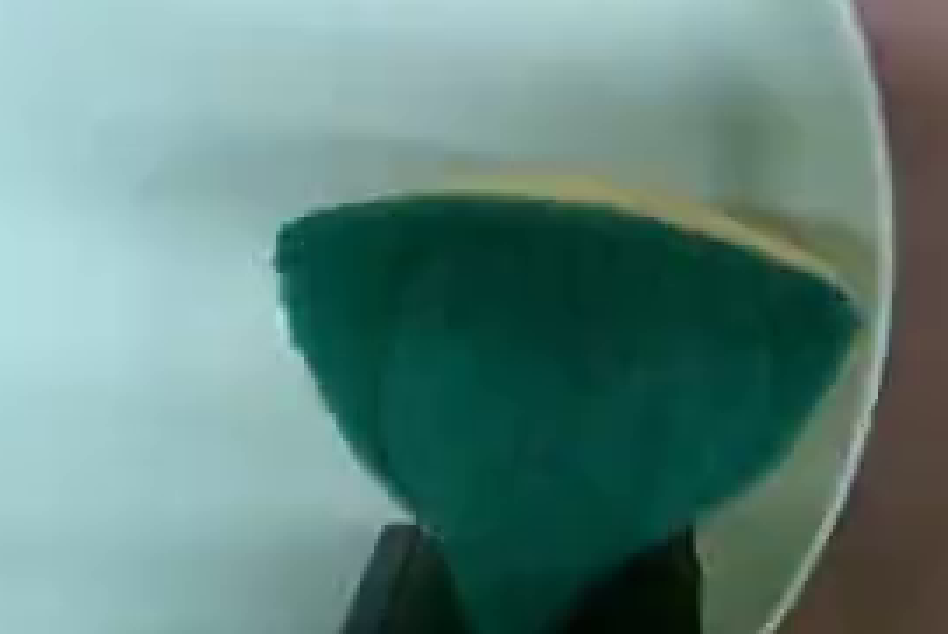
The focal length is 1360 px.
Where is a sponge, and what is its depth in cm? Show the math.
Location: (561, 362)
Endpoints: (481, 186), (698, 521)
Span in the image = sqrt((698 - 481)^2 + (521 - 186)^2) = 399 px
Actual span ≈ 3.8 cm
Depth = focal length * actual span / span in the image = 1360 * 3.8 / 399 = 13.0 cm
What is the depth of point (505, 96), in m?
0.179
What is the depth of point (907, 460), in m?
0.187
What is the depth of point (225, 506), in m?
0.192
